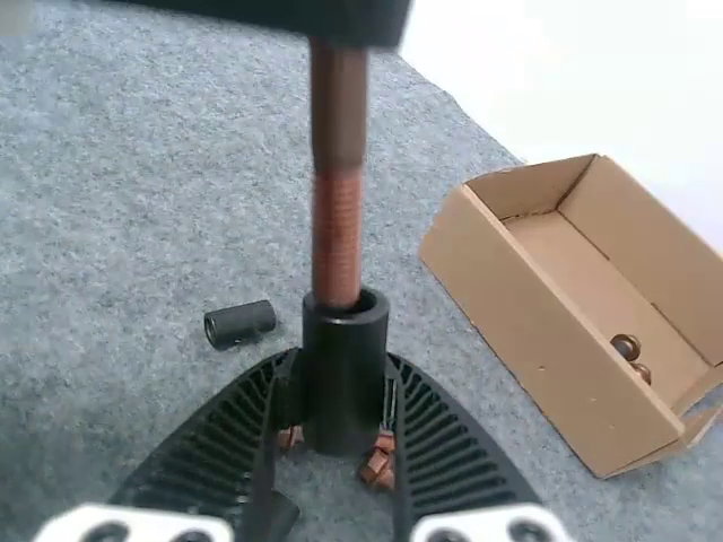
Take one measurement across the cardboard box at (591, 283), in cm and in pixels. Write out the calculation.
Real span: about 19.6 cm
Edge pixels: (503, 171), (707, 429)
Span in the image = sqrt((707 - 503)^2 + (429 - 171)^2) = 329 px
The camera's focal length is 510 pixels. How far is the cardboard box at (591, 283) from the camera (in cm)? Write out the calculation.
Distance from the camera = focal length * real span / span in the image = 510 * 19.6 / 329 = 30.4 cm
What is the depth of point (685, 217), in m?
0.44
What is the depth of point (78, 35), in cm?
39.3
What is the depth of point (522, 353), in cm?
31.4
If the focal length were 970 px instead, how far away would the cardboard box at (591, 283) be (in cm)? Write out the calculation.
Distance from the camera = focal length * real span / span in the image = 970 * 19.6 / 329 = 57.8 cm
